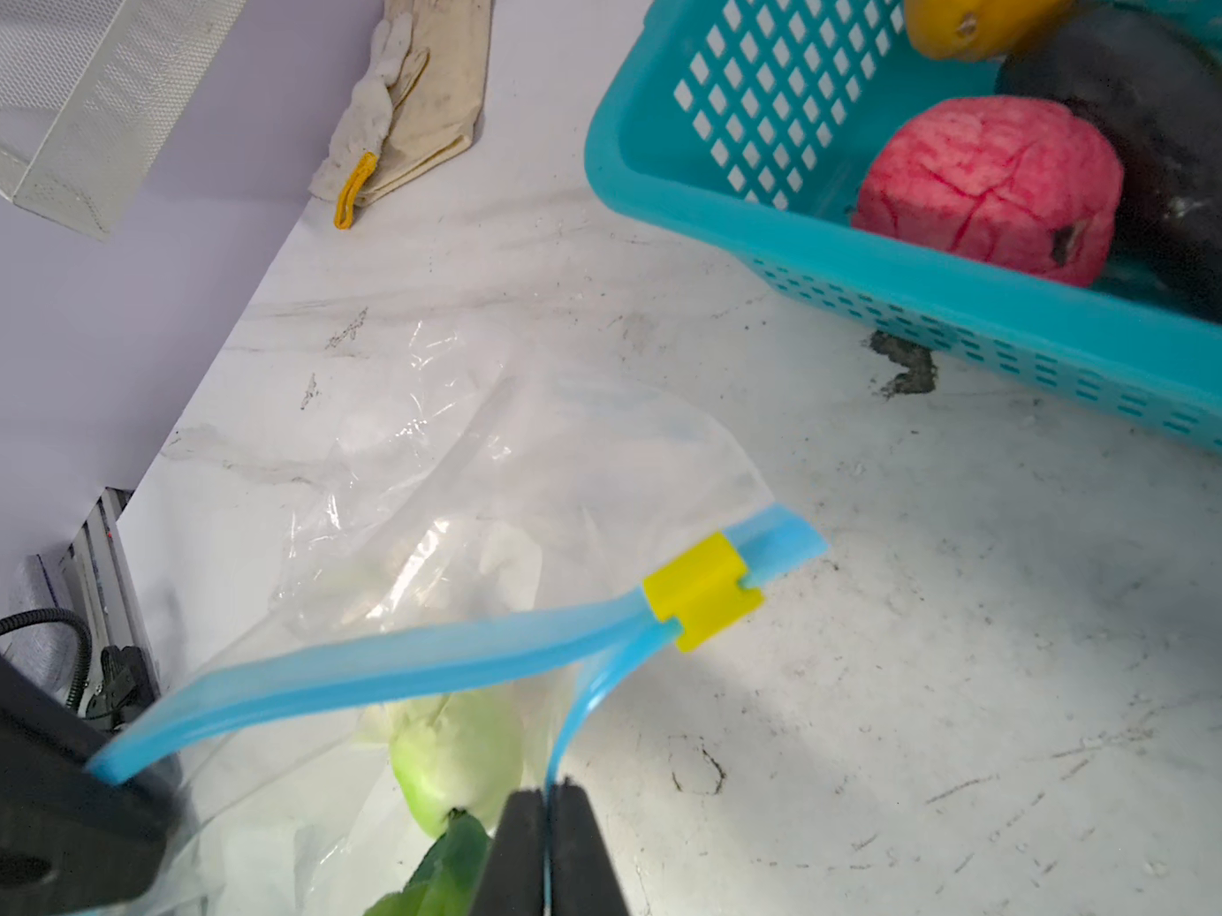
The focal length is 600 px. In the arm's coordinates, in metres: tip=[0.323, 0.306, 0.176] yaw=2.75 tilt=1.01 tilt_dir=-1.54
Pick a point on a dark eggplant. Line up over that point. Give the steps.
Dark eggplant: pixel (1187, 147)
Where the gripper would land: (771, 783)
Error right in the picture ~ 0.149 m
Error up in the picture ~ 0.153 m
Picture right, in the arm's axes = (cos(yaw), sin(yaw)) = (cos(2.75), sin(2.75)) = (-0.924, 0.382)
Picture up, in the arm's axes = (-sin(yaw), cos(yaw)) = (-0.382, -0.924)
Move = error right * picture right + error up * picture up = 0.149 * (-0.924, 0.382) + 0.153 * (-0.382, -0.924) = (-0.196, -0.084) m
Goal = tip + move = (0.323, 0.306) + (-0.196, -0.084) = (0.127, 0.222) m
Length of the move = sqrt((-0.196)**2 + (-0.084)**2) = 0.213 m
Lined up already (within 0.02 m)? 0.213 >= 0.02, so no
